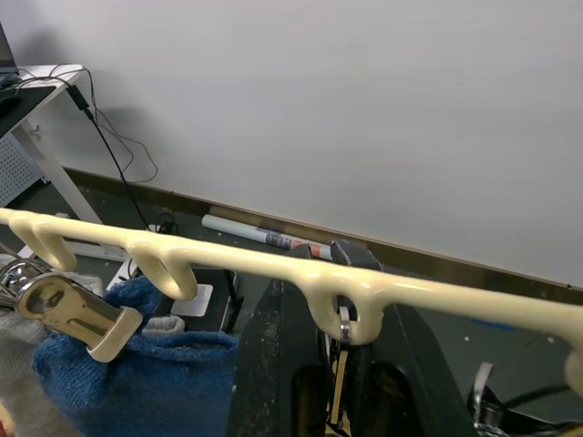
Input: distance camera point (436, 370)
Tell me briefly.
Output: Roughly 61 mm from the viewpoint.
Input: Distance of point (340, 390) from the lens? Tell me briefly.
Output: Around 68 mm.
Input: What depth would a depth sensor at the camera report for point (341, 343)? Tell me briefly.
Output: About 67 mm from the camera.
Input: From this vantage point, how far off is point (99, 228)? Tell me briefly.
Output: The depth is 76 mm.
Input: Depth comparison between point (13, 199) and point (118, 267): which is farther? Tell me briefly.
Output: The more distant is point (13, 199).
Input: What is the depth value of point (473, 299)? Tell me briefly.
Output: 60 mm from the camera.
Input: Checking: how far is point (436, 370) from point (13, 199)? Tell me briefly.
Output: Best guess: 1811 mm.
